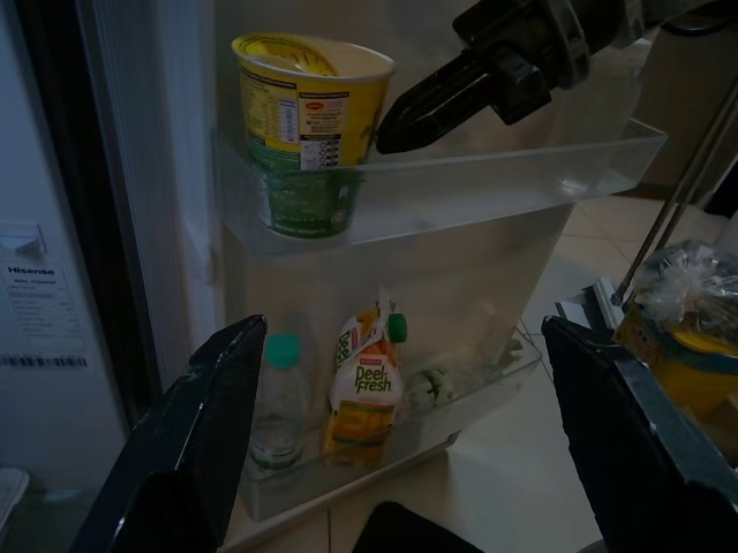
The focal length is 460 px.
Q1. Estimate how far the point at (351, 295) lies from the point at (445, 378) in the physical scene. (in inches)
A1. 8.2 inches

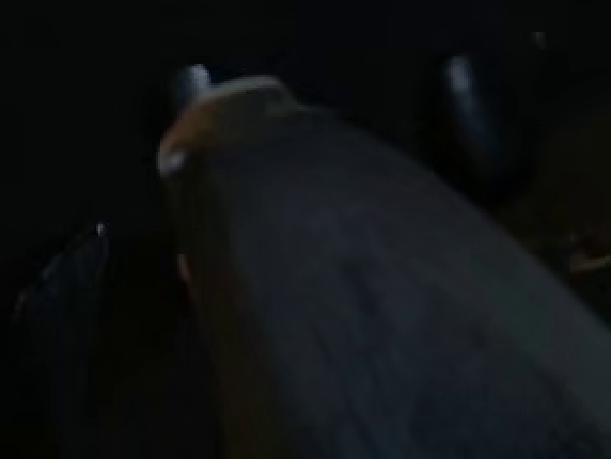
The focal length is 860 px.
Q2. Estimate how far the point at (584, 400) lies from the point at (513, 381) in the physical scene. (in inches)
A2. 0.4 inches

